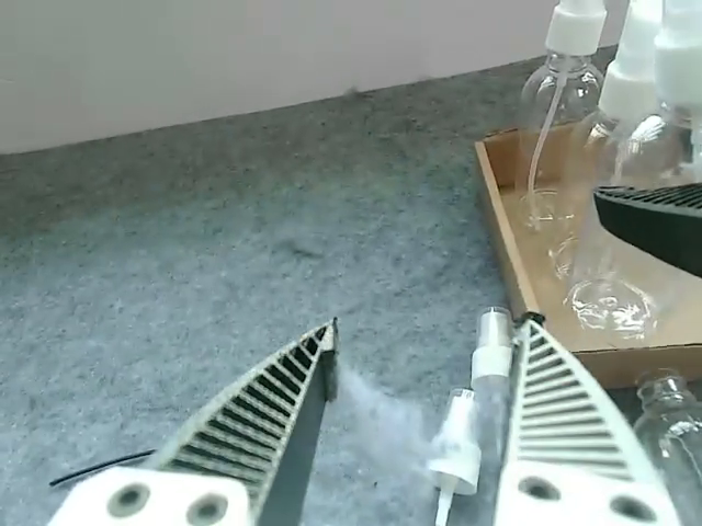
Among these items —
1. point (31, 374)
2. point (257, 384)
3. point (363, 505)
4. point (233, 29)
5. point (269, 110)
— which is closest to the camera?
point (257, 384)

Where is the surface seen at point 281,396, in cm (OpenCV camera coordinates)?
(-1.5, 2.9, 10.6)

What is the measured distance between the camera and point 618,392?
0.226m

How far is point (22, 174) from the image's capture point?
0.467 m

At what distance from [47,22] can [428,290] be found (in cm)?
38.2

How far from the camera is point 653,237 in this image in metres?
0.137

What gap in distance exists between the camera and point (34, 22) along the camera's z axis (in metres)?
0.405

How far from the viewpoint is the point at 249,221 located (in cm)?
36.0

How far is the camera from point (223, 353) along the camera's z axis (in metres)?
0.288

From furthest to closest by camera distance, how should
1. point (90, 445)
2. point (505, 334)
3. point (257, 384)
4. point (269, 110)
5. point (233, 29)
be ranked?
point (269, 110) → point (233, 29) → point (90, 445) → point (505, 334) → point (257, 384)

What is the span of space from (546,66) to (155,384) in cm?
26.5

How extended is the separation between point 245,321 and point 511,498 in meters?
0.246

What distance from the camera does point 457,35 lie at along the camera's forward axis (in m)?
0.411

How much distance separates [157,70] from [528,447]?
451 millimetres

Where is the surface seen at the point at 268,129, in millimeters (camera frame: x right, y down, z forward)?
(-72, -117, 436)

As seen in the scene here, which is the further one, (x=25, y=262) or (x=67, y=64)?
(x=67, y=64)

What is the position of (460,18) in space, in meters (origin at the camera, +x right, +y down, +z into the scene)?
(0.089, -0.197, 0.401)

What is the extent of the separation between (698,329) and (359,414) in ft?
0.556

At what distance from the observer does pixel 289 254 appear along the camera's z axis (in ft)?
1.084

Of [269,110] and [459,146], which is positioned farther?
[269,110]

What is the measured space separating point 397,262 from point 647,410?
0.492 feet

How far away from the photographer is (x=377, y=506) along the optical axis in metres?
0.218

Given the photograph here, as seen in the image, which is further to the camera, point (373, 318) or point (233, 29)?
point (233, 29)
